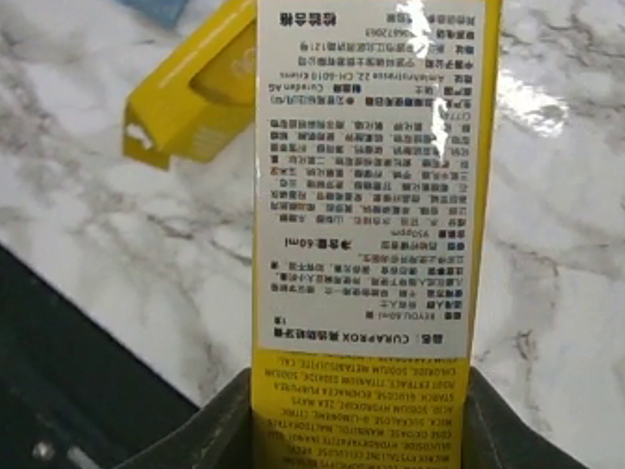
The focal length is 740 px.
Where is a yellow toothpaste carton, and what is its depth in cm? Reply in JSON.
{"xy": [372, 170], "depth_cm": 10.9}
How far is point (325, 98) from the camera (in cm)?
10.7
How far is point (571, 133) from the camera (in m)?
0.32
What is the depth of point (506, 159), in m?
0.33
